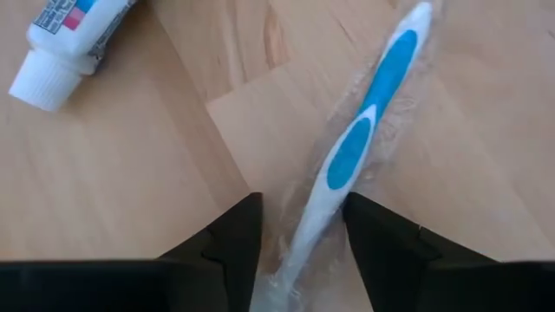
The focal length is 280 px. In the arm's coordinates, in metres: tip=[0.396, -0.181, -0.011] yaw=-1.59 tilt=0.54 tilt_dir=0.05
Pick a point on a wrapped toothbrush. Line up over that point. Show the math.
Wrapped toothbrush: at (351, 151)
Going straight down, the gripper lands at: (305, 207)
Offset right in the picture ≈ 0.016 m
Offset up in the picture ≈ 0.019 m
Picture right, in the arm's axes = (cos(yaw), sin(yaw)) = (cos(-1.59), sin(-1.59)) = (-0.019, -1.000)
Picture up, in the arm's axes = (-sin(yaw), cos(yaw)) = (1.000, -0.019)
Move = offset right · picture right + offset up · picture up = 0.016 · (-0.019, -1.000) + 0.019 · (1.000, -0.019) = (0.019, -0.016) m
Target = tip + move = (0.396, -0.181) + (0.019, -0.016) = (0.415, -0.197) m
Distance to move = √(0.019² + (-0.016)²) = 0.025 m
Lined up before moving (within 0.02 m)? 0.025 ≥ 0.02, so no
